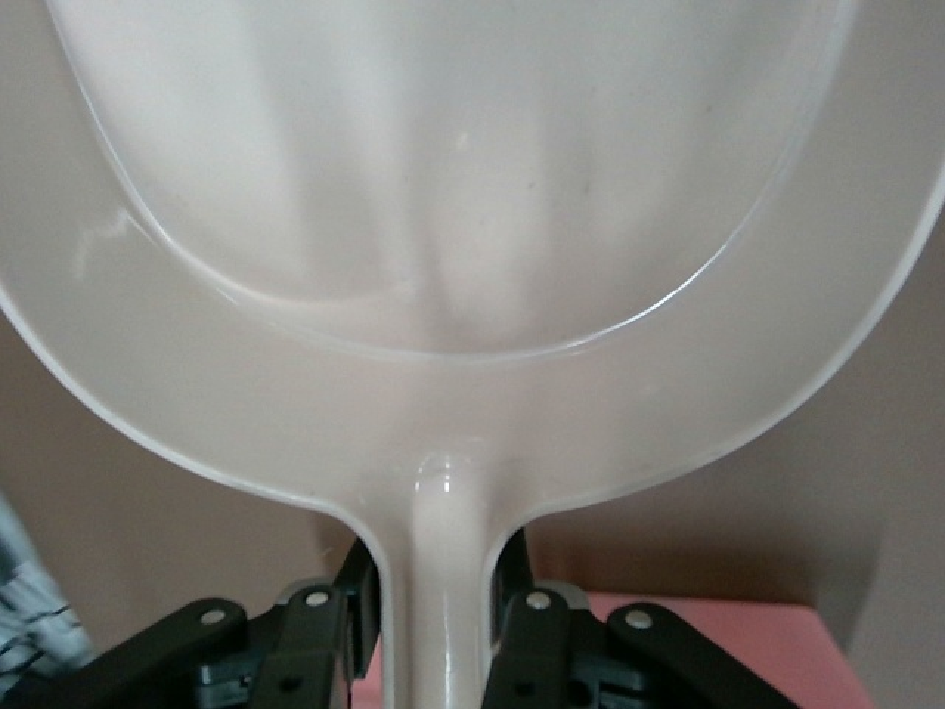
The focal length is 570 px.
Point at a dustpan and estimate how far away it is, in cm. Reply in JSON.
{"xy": [473, 222], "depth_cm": 17.5}
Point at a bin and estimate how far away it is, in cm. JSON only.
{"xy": [768, 652], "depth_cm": 31.3}
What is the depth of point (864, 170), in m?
0.136
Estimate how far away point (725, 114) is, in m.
0.158
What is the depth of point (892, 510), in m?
0.303
